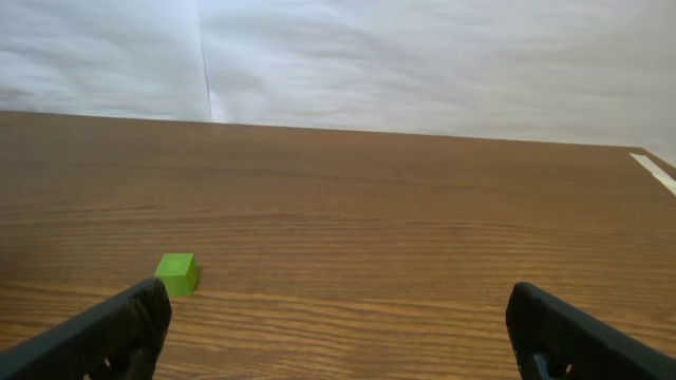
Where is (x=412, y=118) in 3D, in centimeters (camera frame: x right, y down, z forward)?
(13.8, -13.6, 62.7)

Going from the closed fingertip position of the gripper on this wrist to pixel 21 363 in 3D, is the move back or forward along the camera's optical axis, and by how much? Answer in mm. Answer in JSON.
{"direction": "back", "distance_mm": 39}

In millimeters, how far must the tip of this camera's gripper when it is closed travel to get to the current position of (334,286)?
230

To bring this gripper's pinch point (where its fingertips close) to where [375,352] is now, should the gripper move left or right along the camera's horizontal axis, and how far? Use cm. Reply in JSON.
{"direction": "right", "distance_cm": 3.0}

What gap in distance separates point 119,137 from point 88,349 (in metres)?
0.596

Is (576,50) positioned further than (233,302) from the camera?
Yes

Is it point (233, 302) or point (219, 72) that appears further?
point (219, 72)

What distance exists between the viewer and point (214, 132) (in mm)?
600

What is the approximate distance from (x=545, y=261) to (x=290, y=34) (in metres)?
0.479

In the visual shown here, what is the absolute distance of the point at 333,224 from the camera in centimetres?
40.1

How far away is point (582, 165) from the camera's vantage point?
566 millimetres

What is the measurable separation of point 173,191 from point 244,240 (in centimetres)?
14.2

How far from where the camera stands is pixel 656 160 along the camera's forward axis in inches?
23.57

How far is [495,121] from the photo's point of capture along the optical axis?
0.624 m

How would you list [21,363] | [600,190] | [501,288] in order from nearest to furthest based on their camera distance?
[21,363] → [501,288] → [600,190]

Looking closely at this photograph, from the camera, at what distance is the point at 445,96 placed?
1.974ft

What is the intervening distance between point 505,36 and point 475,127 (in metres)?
0.155

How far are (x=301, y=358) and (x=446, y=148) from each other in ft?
1.461

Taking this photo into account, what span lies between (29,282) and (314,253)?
10.14 inches

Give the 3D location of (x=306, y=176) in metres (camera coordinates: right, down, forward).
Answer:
(-0.042, -0.024, 0.488)

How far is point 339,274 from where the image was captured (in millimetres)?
335

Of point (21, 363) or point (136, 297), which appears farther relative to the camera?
point (136, 297)

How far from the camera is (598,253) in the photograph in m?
0.382

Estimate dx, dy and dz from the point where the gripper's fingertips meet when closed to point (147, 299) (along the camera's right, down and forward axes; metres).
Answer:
(-0.048, -0.004, -0.012)

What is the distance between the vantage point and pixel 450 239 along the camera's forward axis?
1.280 ft

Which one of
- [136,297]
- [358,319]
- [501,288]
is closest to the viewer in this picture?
[136,297]

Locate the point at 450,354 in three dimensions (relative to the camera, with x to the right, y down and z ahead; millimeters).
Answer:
(90, 126, 270)
